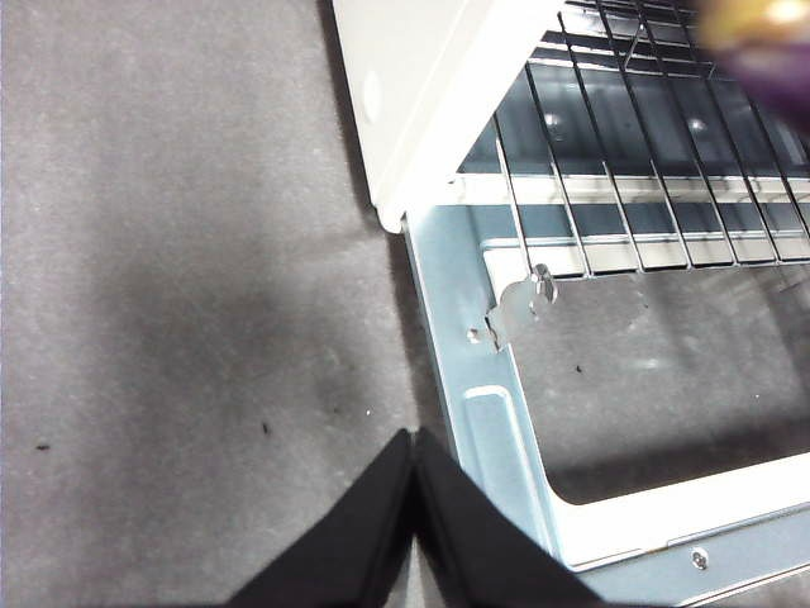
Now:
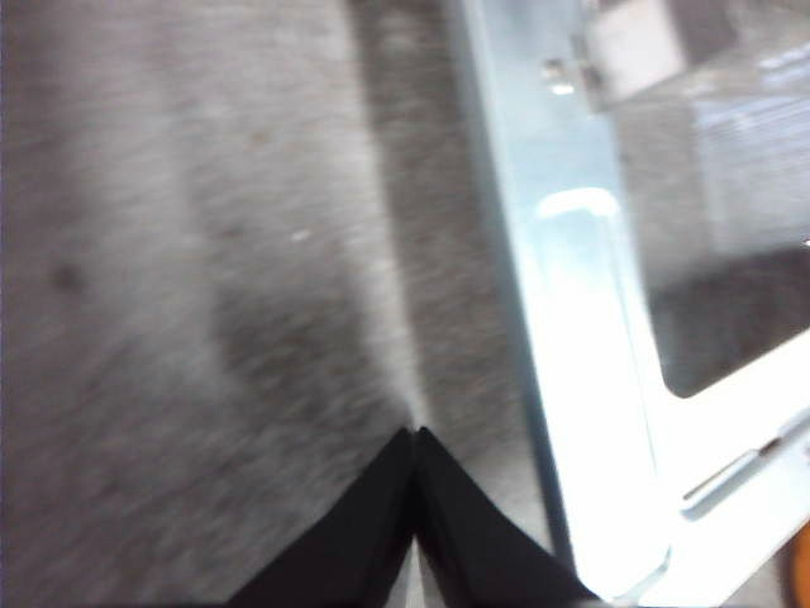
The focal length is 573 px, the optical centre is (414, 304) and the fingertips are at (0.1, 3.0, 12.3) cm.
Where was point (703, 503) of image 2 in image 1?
[591, 570]
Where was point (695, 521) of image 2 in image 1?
[585, 578]
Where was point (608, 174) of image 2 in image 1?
[505, 378]
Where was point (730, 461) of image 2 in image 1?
[618, 552]
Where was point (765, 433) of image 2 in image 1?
[649, 540]
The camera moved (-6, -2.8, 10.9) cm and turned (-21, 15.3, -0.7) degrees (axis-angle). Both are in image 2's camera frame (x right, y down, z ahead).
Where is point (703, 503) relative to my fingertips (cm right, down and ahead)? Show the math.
Same point in image 1: (591, 570)
Lens distortion: small
With the camera's turn undone = (591, 570) rotated by (21, -15.3, 0.7) degrees = (421, 337)
Parallax in x = 421 - 703 = -282 px
Pixels from centre = 421 - 414 = 7 px
Depth = (focal length * move right - pixels from centre * move ahead) / parallax = (573 * (-6) - 7 * 10.9) / (-282) = (-3438 - 76.3) / (-282) = -3514.3 / (-282) = 12.5 cm
Right of the camera = (x - centre x) * depth / focal length = (703 - 414) * 12.5 / 573 = 6.3 cm
Down from the camera = (y - centre y) * depth / focal length = (503 - 304) * 12.5 / 573 = 4.3 cm
From the fingertips = (right, down, depth) - fingertips = (6.3, 4.3, 12.5) - (0.1, 3.0, 12.3) = (6.2, 1.3, 0.2) cm
Would closing now pinch that exact spot? no
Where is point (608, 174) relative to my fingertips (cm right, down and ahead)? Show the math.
Same point in image 1: (505, 378)
Lens distortion: small
With the camera's turn undone = (505, 378) rotated by (21, -15.3, 0.7) degrees = (350, 164)
Parallax in x = 350 - 608 = -258 px
Pixels from centre = 350 - 414 = -64 px
Depth = (focal length * move right - pixels from centre * move ahead) / parallax = (573 * (-6) - (-64) * 10.9) / (-258) = (-3438 - (-697.6)) / (-258) = -2740.4 / (-258) = 10.6 cm
Right of the camera = (x - centre x) * depth / focal length = (608 - 414) * 10.6 / 573 = 3.6 cm
Down from the camera = (y - centre y) * depth / focal length = (174 - 304) * 10.6 / 573 = -2.4 cm
From the fingertips = (right, down, depth) - fingertips = (3.6, -2.4, 10.6) - (0.1, 3.0, 12.3) = (3.5, -5.4, -1.7) cm
Would closing now pinch that exact spot? no
